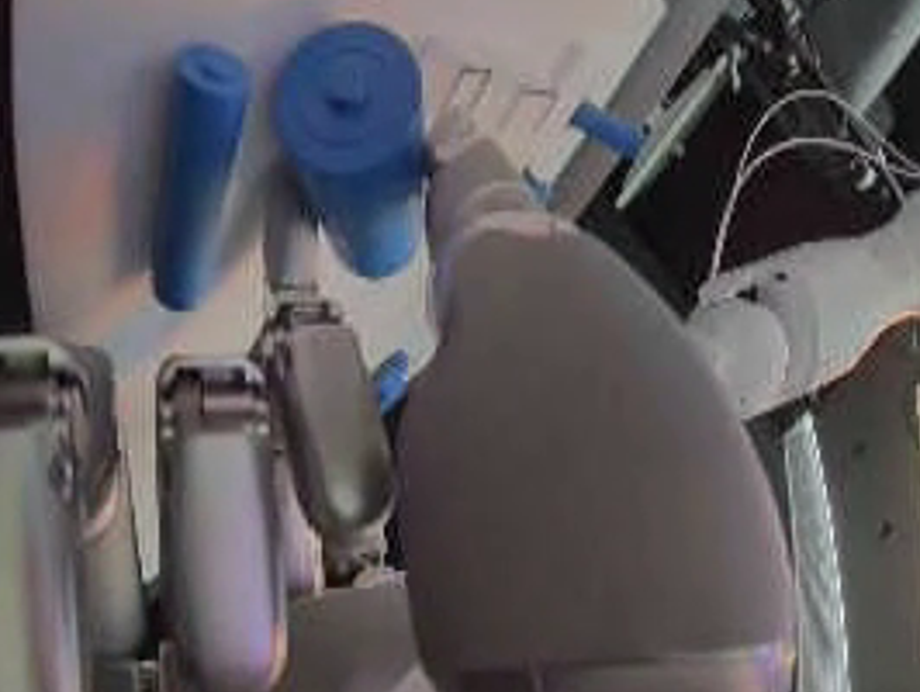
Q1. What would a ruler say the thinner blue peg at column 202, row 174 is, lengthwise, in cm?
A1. 4.9cm

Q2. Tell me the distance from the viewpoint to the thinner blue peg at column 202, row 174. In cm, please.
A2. 8.3cm

